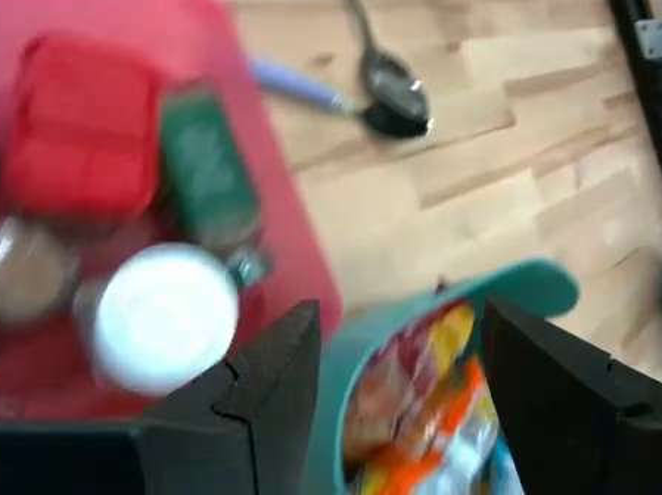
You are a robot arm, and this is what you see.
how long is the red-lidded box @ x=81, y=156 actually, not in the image 0.067 m
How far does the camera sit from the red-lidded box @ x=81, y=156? 0.173 m
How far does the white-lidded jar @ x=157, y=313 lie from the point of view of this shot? 0.157 m
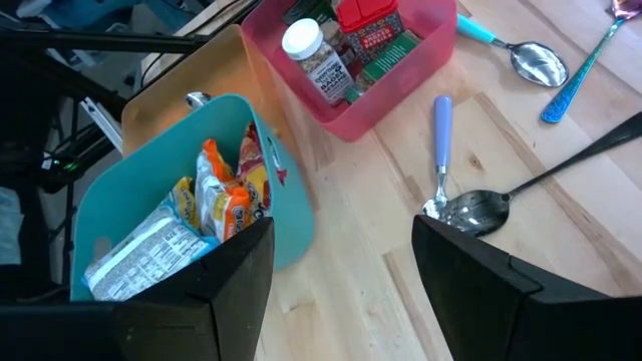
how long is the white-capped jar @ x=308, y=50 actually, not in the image 0.106 m
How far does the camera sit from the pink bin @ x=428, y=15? 0.381 m
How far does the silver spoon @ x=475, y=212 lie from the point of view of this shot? 0.299 m
